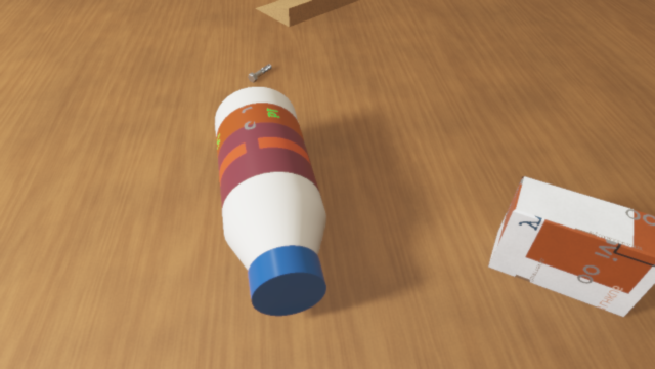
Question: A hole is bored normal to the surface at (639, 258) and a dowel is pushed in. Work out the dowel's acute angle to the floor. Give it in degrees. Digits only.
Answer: 1

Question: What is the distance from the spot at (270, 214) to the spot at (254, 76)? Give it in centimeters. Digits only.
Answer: 17.3

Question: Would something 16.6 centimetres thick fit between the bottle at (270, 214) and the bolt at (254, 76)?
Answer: no

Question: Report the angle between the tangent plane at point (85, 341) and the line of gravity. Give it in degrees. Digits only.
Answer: 90

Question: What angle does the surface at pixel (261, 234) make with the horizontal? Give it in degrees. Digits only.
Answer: 35

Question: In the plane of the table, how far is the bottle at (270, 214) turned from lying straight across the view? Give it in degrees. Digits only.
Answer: 77

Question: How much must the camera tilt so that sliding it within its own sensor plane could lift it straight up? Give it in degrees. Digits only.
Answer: 44

